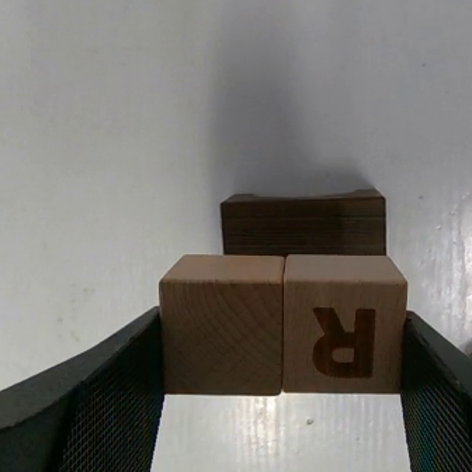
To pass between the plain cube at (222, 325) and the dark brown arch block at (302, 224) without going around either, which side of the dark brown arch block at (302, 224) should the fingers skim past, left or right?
left
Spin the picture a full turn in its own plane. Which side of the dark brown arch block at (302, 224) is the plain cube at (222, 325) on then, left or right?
left
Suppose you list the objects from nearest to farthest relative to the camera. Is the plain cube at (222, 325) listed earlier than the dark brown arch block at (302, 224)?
yes
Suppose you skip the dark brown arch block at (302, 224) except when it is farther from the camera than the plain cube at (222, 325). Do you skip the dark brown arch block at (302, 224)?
no
